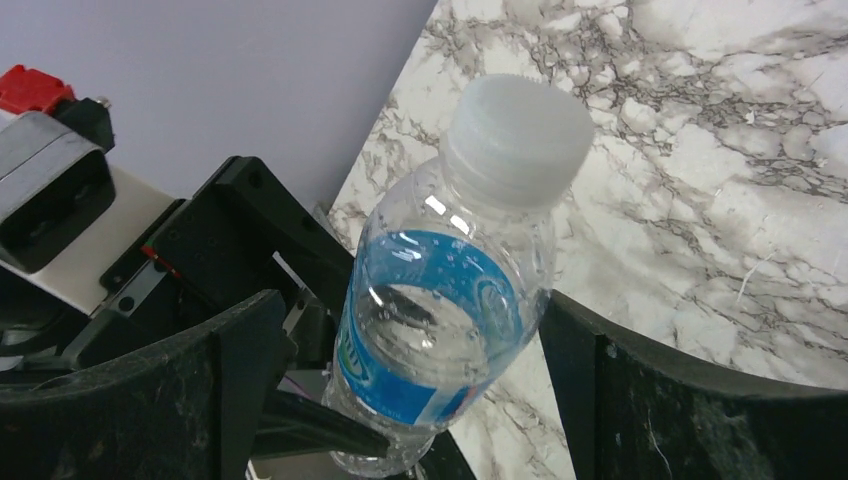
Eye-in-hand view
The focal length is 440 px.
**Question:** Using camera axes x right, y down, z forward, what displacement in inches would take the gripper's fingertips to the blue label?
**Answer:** (0.3, -0.5, -1.0)

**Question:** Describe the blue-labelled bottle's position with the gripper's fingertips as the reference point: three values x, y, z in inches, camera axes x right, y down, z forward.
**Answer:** (0.5, -0.2, -1.0)

